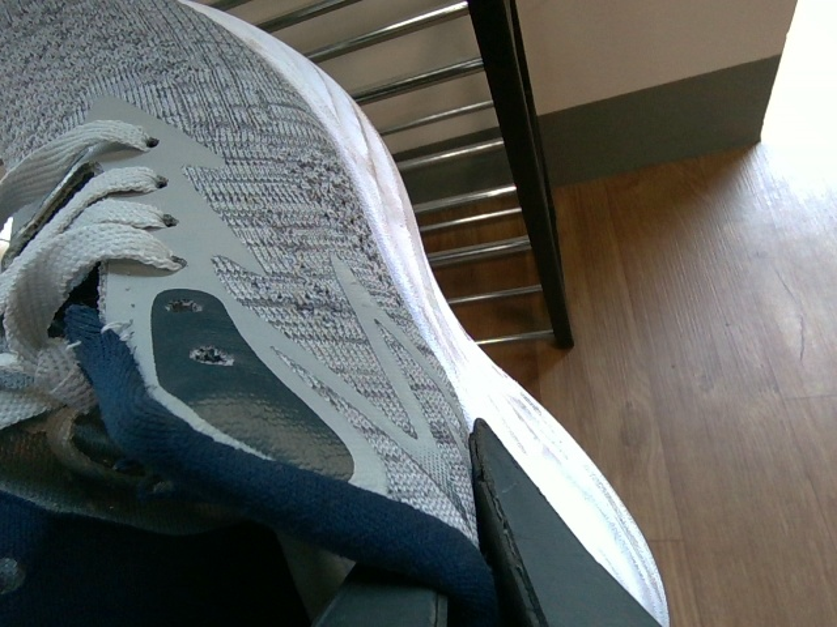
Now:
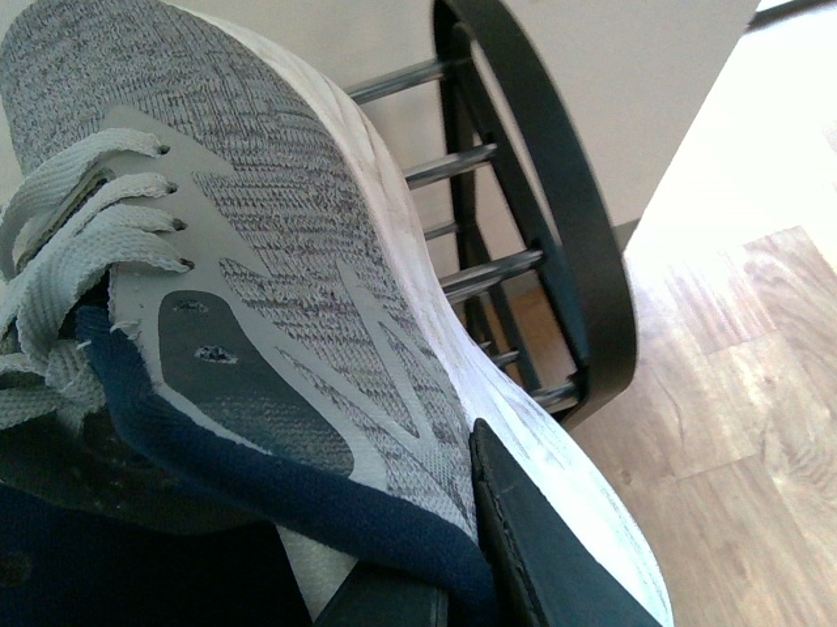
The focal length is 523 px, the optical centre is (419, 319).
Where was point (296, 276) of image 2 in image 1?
moved
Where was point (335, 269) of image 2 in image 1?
moved
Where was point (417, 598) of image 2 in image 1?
on the gripper
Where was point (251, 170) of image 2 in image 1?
moved
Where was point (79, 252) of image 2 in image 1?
moved
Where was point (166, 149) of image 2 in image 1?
moved
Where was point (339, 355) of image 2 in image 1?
moved
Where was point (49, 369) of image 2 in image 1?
moved
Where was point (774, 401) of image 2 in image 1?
out of view
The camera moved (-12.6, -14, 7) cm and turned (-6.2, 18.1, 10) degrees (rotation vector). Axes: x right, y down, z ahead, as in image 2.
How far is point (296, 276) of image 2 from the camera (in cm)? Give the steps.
Match in image 1: it moved, so can't triangulate
Depth by eye ≈ 9.2 cm
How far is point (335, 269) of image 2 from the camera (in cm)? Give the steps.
Match in image 1: it moved, so can't triangulate
Depth by eye ≈ 9.8 cm
